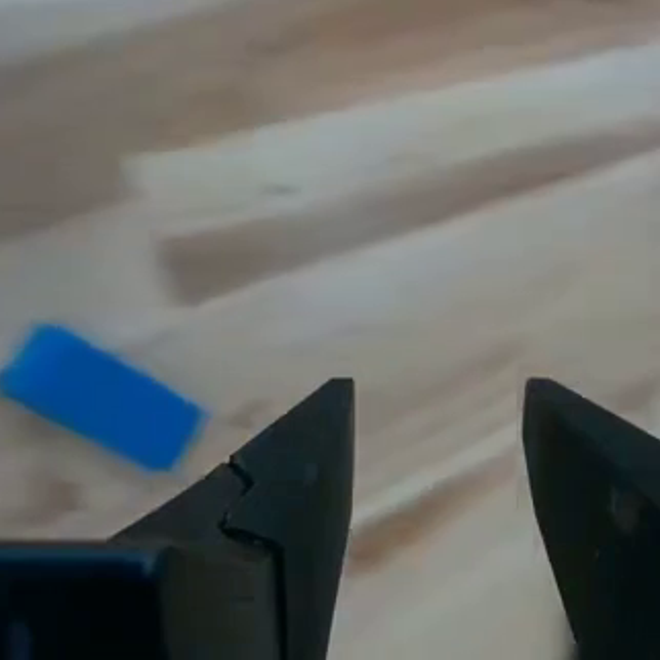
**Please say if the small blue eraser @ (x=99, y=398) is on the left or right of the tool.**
Left

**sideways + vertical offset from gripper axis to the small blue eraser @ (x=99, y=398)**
Left 9.0 centimetres and down 3.3 centimetres

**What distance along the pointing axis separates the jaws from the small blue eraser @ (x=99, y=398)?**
About 6.5 centimetres

